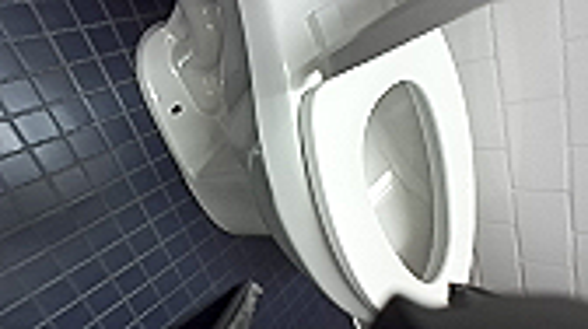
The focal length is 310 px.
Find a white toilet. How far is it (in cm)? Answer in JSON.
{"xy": [320, 152], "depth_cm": 30.1}
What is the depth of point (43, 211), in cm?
50.9
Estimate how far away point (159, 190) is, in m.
0.618
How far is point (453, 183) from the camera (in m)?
0.455
